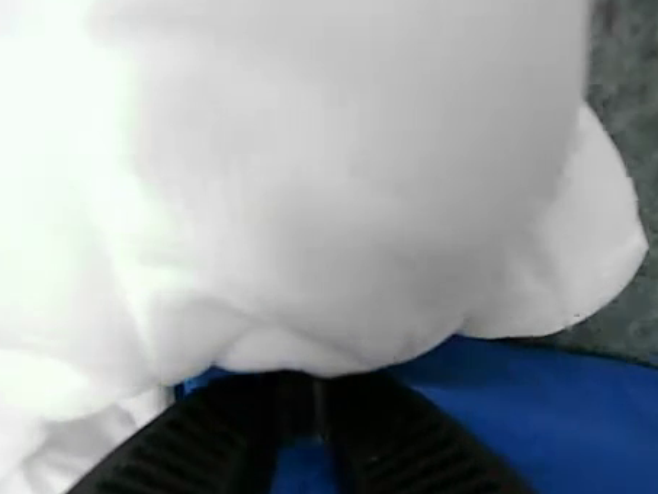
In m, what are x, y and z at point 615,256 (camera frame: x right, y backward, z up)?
(0.045, -0.104, -0.001)

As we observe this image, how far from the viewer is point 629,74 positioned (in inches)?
3.44

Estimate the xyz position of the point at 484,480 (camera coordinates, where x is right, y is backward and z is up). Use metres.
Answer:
(0.021, -0.088, -0.031)

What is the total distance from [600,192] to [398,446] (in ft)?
0.158

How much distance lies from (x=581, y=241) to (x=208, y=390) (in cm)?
6.5

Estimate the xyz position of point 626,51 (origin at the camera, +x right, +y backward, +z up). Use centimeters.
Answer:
(3.9, -8.6, 2.5)

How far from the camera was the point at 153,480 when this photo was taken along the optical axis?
0.297ft

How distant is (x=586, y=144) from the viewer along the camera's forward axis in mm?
94

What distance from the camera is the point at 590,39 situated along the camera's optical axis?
0.276ft

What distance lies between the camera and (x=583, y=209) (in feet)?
0.328

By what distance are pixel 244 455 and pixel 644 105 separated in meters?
0.075

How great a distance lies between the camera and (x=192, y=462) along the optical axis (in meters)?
0.094

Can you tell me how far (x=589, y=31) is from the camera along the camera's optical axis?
0.274 ft

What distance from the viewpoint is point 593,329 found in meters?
0.113

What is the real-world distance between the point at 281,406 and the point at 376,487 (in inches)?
1.33

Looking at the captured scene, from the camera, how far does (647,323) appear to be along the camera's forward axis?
11.5cm
